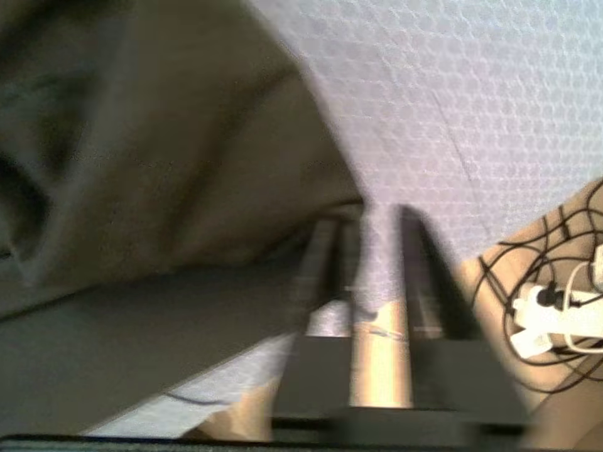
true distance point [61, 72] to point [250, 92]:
7.0 cm.
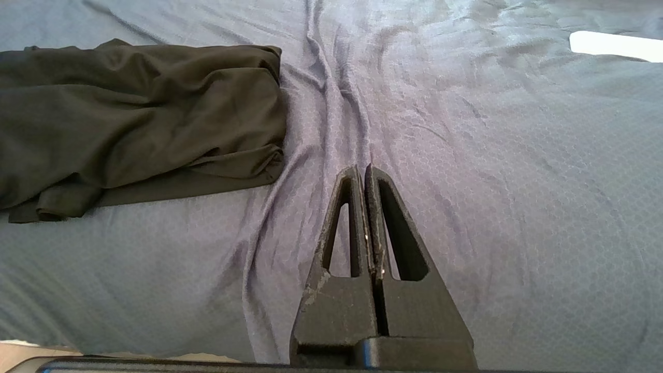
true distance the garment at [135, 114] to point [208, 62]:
8.3 cm.
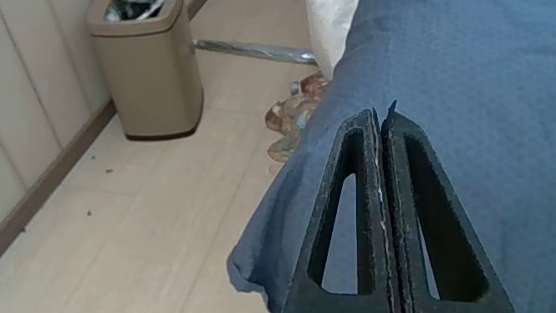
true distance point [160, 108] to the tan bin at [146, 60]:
9.9 cm.
